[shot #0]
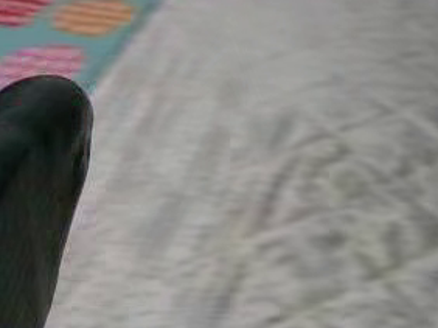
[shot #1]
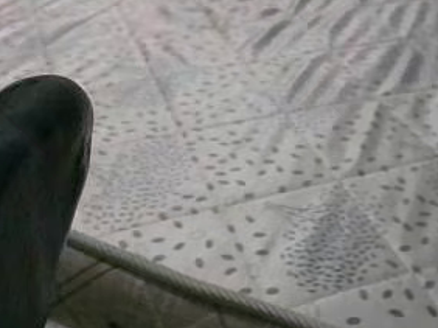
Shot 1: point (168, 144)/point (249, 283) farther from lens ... Point (168, 144)
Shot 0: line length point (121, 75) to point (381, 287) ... 465 mm
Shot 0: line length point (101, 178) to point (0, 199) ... 636 mm
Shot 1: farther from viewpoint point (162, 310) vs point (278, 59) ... Point (278, 59)
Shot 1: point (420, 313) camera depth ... 410 mm
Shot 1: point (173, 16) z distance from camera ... 761 mm
